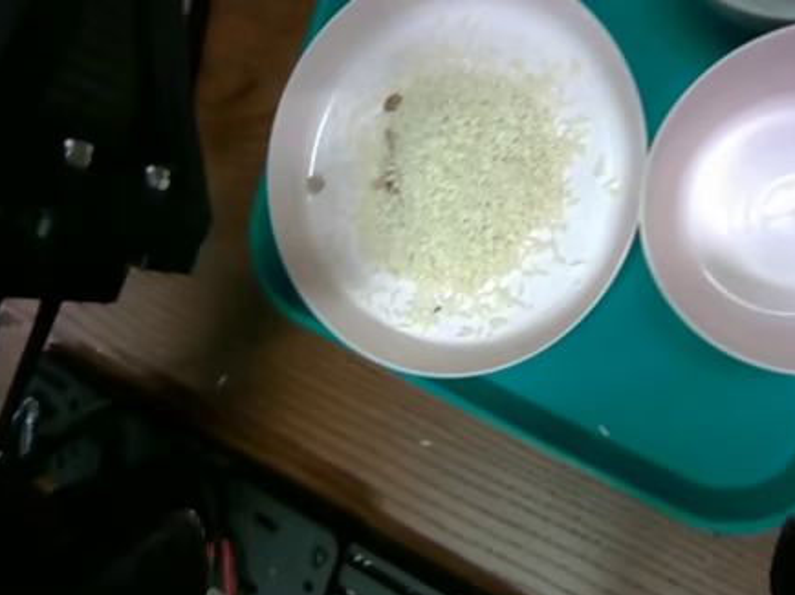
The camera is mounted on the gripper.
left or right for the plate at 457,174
Left.
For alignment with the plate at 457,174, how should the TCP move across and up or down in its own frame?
Left: 0.6 inches and up: 0.9 inches.
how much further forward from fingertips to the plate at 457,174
8.0 inches.
